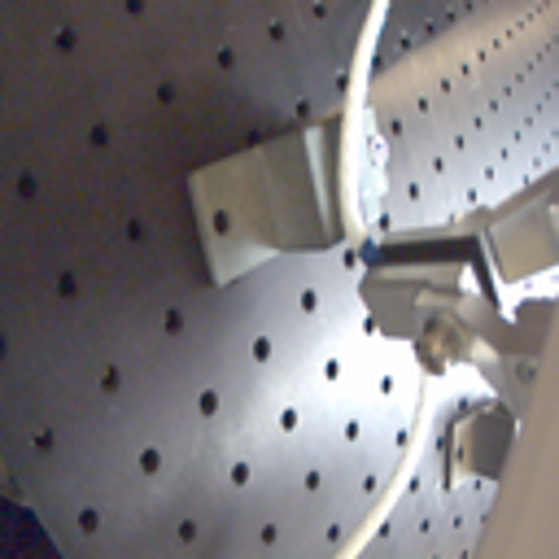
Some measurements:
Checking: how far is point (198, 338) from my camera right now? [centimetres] approx. 14.6 cm
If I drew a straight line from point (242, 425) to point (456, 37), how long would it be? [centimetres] approx. 19.4 cm
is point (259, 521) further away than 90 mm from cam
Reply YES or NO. YES
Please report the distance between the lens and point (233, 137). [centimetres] approx. 15.2 cm
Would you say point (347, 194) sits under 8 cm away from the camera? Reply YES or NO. NO
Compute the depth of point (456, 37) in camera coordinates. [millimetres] approx. 231 mm
